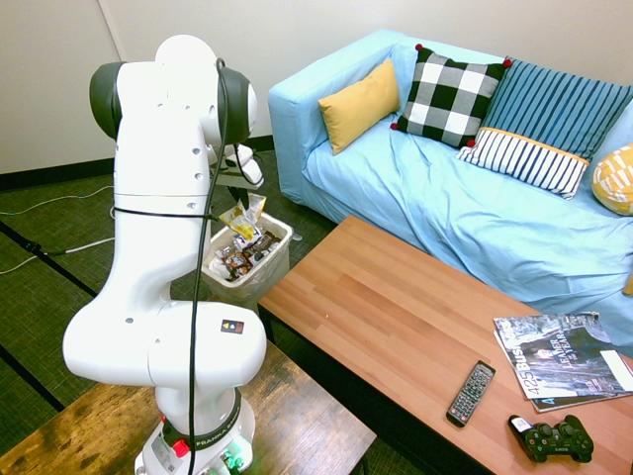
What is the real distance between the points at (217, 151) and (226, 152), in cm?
2.2
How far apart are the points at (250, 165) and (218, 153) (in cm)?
13.6
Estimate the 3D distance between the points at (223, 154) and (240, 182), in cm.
16.0
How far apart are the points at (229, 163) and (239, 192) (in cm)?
12.7
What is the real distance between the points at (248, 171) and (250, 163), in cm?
2.6
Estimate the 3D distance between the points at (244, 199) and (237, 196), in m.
0.022
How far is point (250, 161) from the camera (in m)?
1.038
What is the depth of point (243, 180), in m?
1.057
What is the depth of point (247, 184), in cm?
106.1
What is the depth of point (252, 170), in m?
1.033
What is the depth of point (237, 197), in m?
1.143
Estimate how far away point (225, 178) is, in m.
1.094
